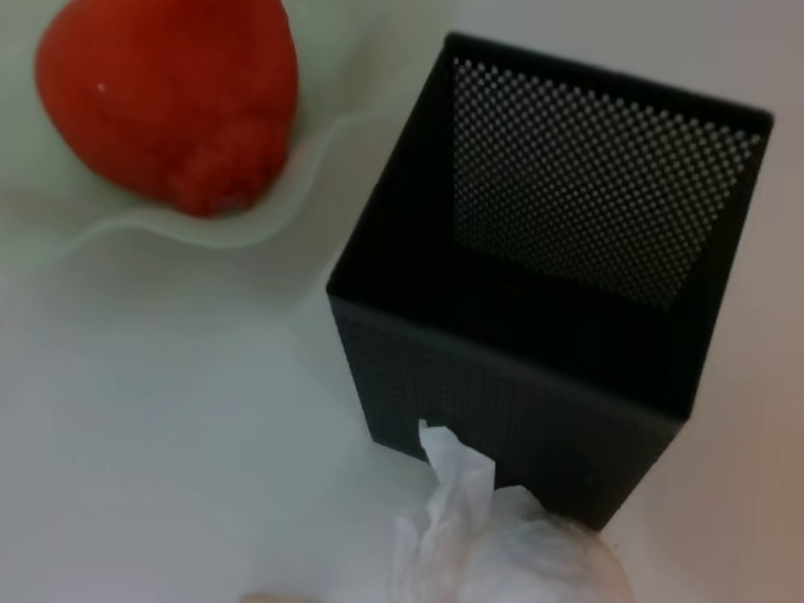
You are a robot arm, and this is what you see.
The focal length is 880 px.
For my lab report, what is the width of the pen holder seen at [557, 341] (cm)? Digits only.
7.0

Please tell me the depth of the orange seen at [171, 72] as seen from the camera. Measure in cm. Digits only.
27.5

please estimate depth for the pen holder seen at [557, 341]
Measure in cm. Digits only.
27.1

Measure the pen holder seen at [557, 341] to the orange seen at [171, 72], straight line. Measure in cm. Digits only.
14.5

